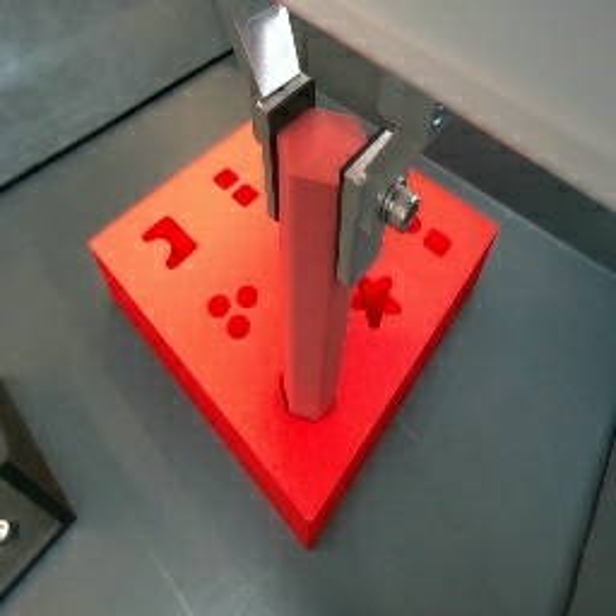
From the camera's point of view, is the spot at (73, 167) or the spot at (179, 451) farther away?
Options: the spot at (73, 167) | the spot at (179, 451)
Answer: the spot at (73, 167)
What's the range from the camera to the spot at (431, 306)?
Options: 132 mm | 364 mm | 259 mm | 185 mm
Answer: 259 mm
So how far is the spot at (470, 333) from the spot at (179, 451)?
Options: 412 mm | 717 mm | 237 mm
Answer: 237 mm
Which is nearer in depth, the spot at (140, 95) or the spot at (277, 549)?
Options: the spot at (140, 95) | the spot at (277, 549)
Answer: the spot at (277, 549)
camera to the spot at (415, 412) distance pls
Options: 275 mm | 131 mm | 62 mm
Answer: 275 mm
